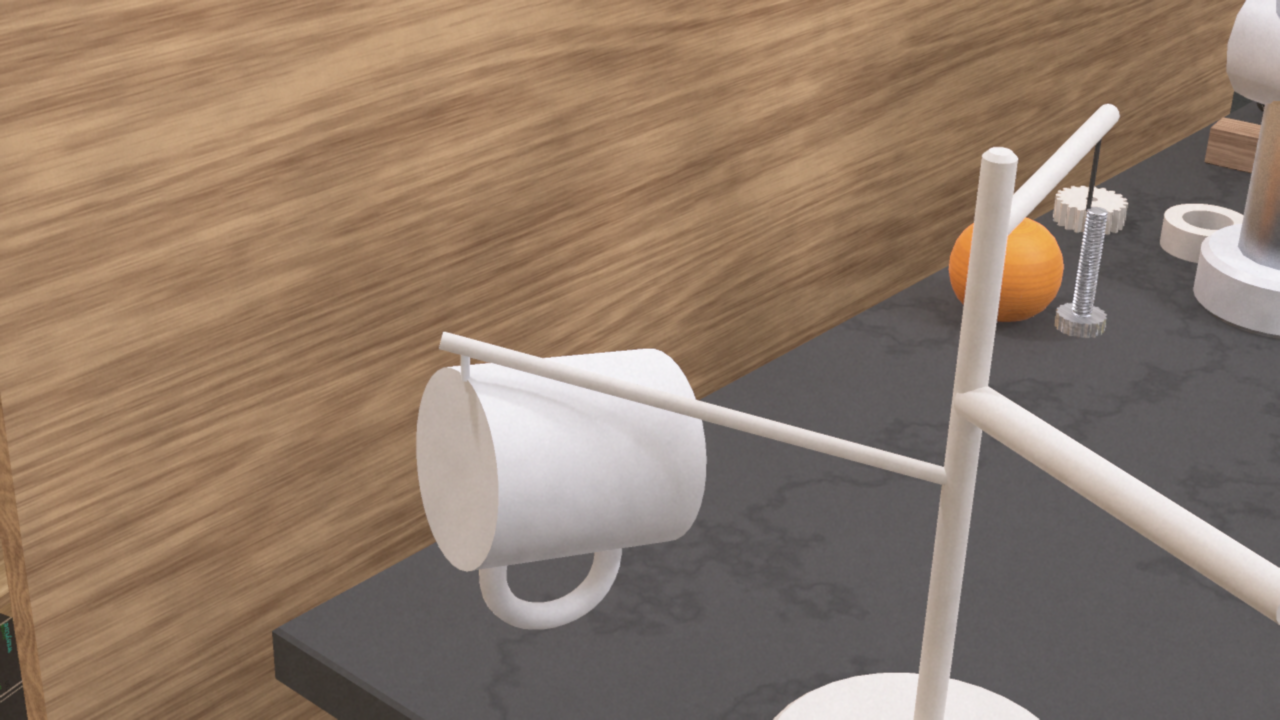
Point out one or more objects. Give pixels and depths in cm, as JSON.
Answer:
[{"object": "gear", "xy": [1075, 207], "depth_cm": 120.1}, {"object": "bolt", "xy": [1082, 308], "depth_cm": 71.2}]

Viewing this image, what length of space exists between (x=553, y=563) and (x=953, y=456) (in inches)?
10.29

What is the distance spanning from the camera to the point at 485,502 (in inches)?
24.51

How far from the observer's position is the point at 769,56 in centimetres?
125.1

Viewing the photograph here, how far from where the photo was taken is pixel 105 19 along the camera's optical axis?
0.84 m

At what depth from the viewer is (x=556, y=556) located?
2.129 ft

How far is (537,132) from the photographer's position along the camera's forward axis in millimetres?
1097

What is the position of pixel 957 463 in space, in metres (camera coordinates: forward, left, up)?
(0.635, -0.108, -0.035)

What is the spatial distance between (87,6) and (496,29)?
0.27 metres

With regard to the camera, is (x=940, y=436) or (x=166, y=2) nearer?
(x=166, y=2)

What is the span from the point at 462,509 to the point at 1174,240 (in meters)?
0.68

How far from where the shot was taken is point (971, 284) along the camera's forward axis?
60.7 centimetres

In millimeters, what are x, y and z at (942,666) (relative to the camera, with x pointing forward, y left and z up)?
(674, -110, -111)

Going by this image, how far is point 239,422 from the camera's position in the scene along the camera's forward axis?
38.97 inches

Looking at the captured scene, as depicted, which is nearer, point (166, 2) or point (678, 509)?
point (678, 509)

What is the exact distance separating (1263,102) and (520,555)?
623 mm

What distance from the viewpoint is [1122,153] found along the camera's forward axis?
1735mm
